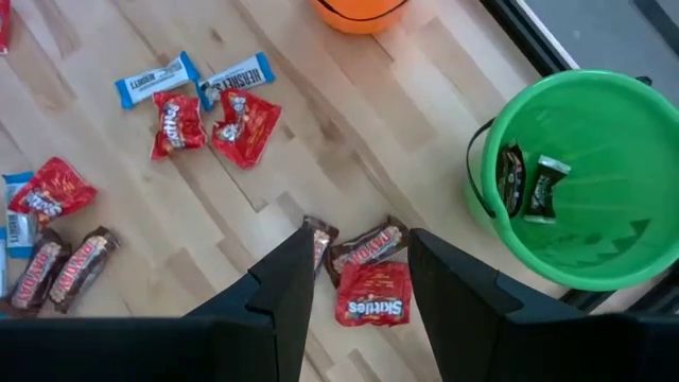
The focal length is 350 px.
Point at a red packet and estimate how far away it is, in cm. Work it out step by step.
Position in the image: (241, 133)
Edge pixels: (226, 157), (254, 96)
Apparent size = sqrt((254 - 226)^2 + (157 - 96)^2) = 67 px
True size ≈ 7.4 cm
Depth = focal length * true size / apparent size = 350 * 7.4 / 67 = 38.7 cm
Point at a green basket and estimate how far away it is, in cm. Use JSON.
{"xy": [590, 118], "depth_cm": 30.3}
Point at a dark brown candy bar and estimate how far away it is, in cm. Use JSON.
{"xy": [326, 232], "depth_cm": 37.1}
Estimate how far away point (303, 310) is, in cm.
8.4
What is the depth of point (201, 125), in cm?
38.9
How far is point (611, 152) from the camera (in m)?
0.310
